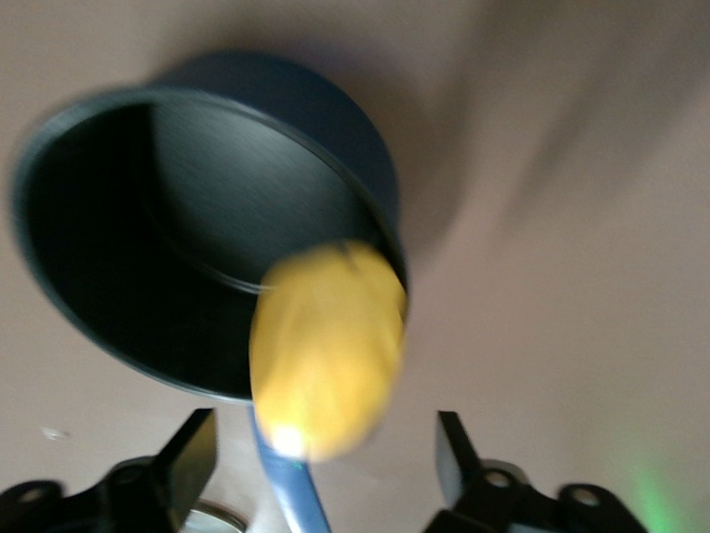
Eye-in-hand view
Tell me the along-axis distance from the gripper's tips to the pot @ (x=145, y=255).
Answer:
~3.9 inches
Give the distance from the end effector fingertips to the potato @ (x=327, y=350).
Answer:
~1.1 inches
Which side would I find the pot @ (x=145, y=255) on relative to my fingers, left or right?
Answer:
left
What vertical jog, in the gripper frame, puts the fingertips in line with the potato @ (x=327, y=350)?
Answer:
up by 1.0 inches
